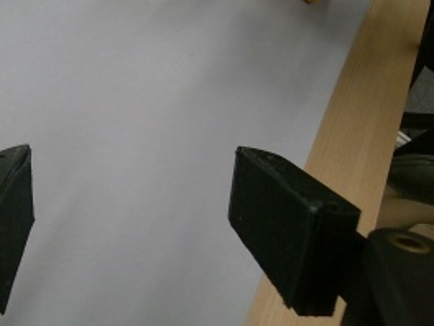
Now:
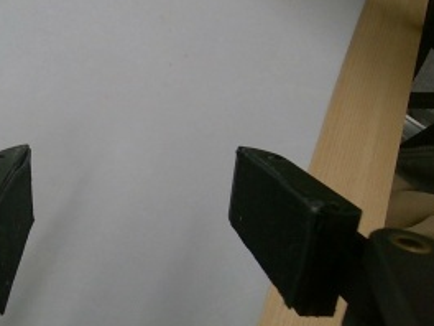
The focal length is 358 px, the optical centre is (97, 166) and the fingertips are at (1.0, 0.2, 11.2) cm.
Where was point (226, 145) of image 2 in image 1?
[225, 146]
